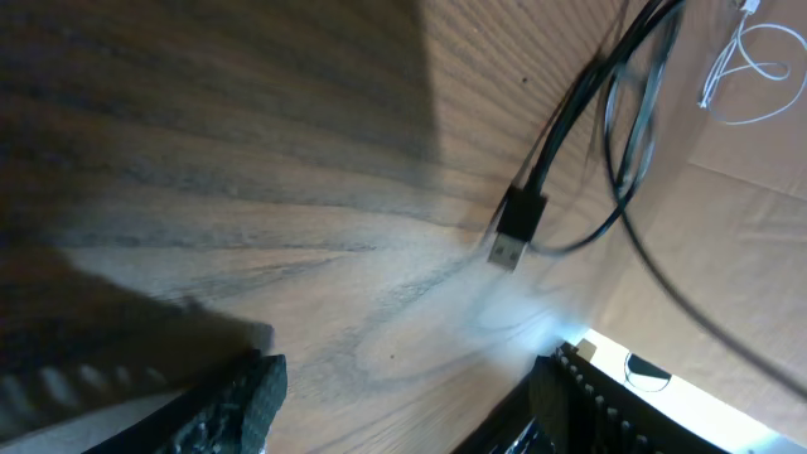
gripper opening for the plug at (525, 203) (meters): 0.016
